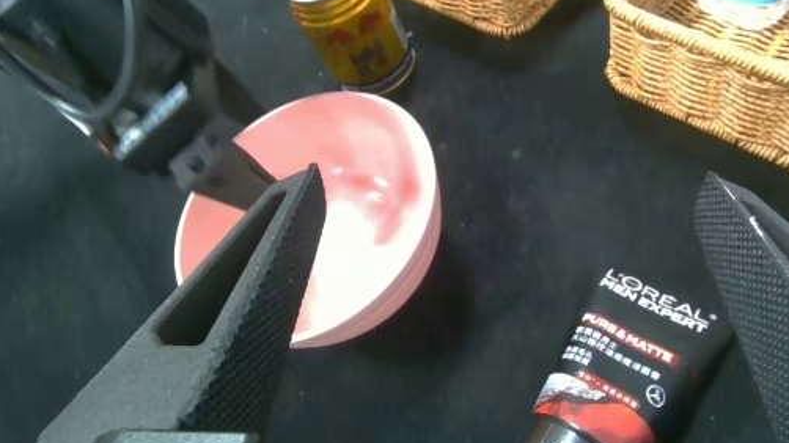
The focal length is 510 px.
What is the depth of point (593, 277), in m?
0.285
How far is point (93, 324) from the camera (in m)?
0.353
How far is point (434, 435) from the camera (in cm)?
26.5
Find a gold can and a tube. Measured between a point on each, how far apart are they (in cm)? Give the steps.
Gold can: at (340, 0), depth ≈ 32.7 cm
Tube: at (648, 341), depth ≈ 24.2 cm
Gap in the image plane ≈ 26.0 cm
Depth gap = 32.7 - 24.2 = 8.5 cm
Straight-line distance = √(gap in the image plane² + depth gap²) = √(26.0² + 8.5²) = 27.4 cm
